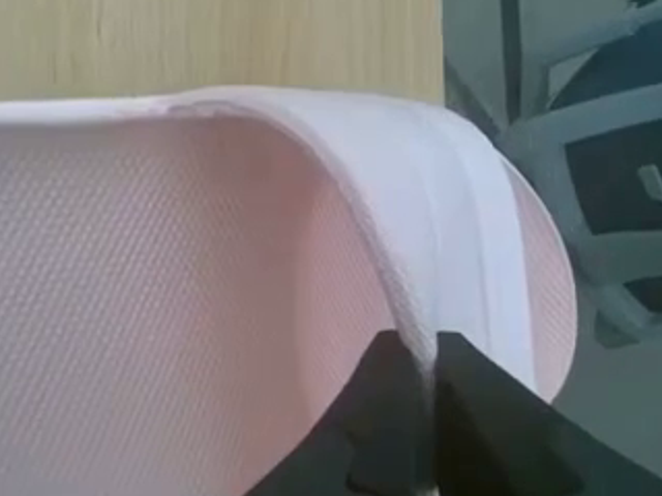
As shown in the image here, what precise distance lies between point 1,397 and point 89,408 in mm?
19

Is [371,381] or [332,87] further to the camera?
[332,87]

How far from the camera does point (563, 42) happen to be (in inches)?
47.14

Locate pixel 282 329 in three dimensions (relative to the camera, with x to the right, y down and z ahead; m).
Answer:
(-0.012, 0.020, 0.169)

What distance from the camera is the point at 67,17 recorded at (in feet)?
0.500

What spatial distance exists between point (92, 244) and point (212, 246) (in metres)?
0.027

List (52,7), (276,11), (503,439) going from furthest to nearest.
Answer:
(276,11), (52,7), (503,439)

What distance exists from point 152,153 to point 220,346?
1.94 inches

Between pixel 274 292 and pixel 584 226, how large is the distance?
1120mm

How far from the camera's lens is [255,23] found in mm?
181

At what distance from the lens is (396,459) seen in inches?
2.64

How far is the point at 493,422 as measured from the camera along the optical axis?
74 millimetres

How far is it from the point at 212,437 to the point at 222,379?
0.015m

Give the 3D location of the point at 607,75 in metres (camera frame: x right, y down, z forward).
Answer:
(0.471, -0.295, 1.145)

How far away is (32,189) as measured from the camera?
14.4 cm

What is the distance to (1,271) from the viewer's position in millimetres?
143

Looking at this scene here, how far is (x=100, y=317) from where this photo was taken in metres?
0.153

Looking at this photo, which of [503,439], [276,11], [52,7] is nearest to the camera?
[503,439]

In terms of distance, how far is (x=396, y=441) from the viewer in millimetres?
70

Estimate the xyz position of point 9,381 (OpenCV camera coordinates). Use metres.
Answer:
(-0.069, 0.029, 0.145)

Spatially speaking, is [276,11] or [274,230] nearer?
[274,230]

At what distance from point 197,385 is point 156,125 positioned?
0.063 metres
